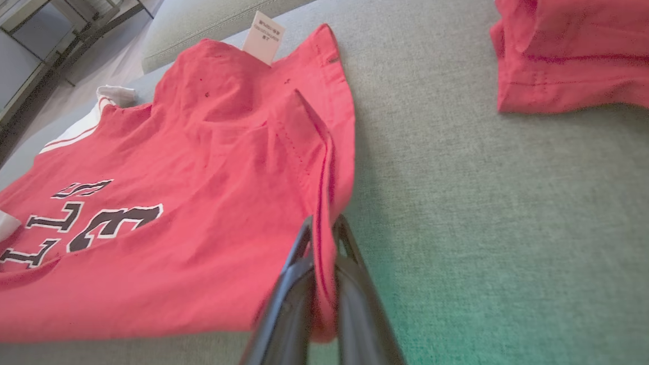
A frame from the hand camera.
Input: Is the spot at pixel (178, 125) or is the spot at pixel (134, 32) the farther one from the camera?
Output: the spot at pixel (134, 32)
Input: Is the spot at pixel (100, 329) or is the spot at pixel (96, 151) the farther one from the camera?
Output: the spot at pixel (96, 151)
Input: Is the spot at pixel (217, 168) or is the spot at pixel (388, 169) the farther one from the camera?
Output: the spot at pixel (217, 168)
